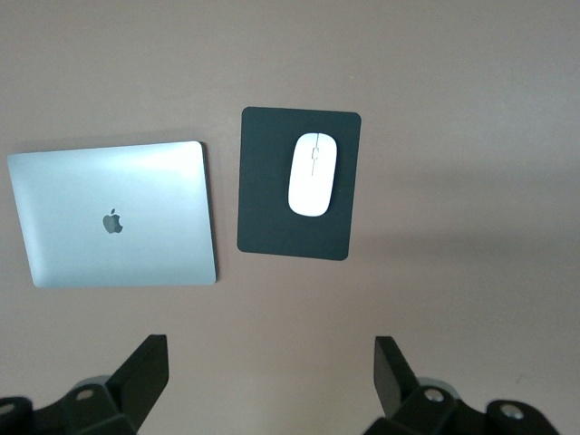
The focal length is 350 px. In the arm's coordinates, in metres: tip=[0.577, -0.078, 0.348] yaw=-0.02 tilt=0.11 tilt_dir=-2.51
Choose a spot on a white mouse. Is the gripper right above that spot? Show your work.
White mouse: at (314, 151)
Spot straight below the gripper: (307, 226)
Error right in the picture ~ 0.012 m
Error up in the picture ~ 0.104 m
Picture right, in the arm's axes = (cos(yaw), sin(yaw)) = (cos(-0.02), sin(-0.02)) = (1.000, -0.020)
Picture up, in the arm's axes = (-sin(yaw), cos(yaw)) = (0.020, 1.000)
Move = error right * picture right + error up * picture up = 0.012 * (1.000, -0.020) + 0.104 * (0.020, 1.000) = (0.014, 0.104) m
Target = tip + move = (0.577, -0.078) + (0.014, 0.104) = (0.591, 0.026) m
Length of the move = sqrt(0.014**2 + 0.104**2) = 0.105 m
Lined up (within 0.02 m)? 0.105 >= 0.02, so no
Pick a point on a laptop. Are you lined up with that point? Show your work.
Laptop: at (115, 217)
Spot straight below the gripper: (307, 226)
Error right in the picture ~ -0.287 m
Error up in the picture ~ 0.016 m
Picture right, in the arm's axes = (cos(yaw), sin(yaw)) = (cos(-0.02), sin(-0.02)) = (1.000, -0.020)
Picture up, in the arm's axes = (-sin(yaw), cos(yaw)) = (0.020, 1.000)
Move = error right * picture right + error up * picture up = -0.287 * (1.000, -0.020) + 0.016 * (0.020, 1.000) = (-0.287, 0.022) m
Target = tip + move = (0.577, -0.078) + (-0.287, 0.022) = (0.290, -0.056) m
Length of the move = sqrt((-0.287)**2 + 0.022**2) = 0.288 m
Lined up (within 0.02 m)? 0.288 >= 0.02, so no
